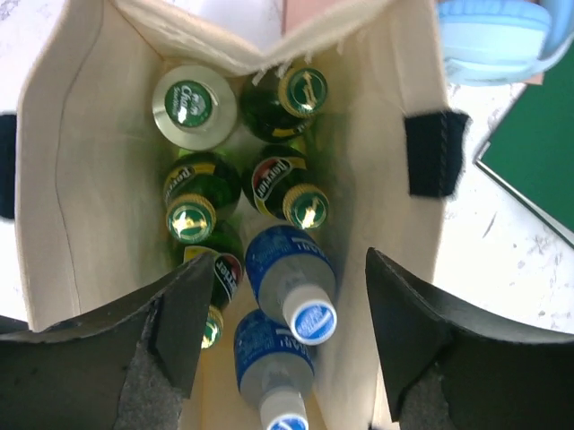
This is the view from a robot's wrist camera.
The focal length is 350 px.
### How much jaw opening does the green bottle cap located at <190, 217> require?
Close to 2.8 centimetres.

### the green binder vs the green bottle cap located at <190, 217>, which is further away
I think the green binder.

### What's the depth to the canvas bag?
It's 16.4 centimetres away.

